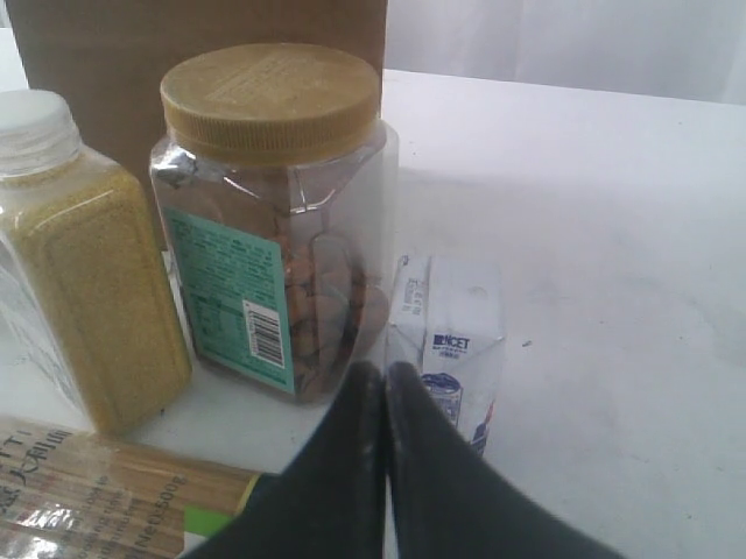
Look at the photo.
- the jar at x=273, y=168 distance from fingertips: 141 millimeters
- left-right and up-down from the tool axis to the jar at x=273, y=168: left by 40 millimeters; up by 25 millimeters
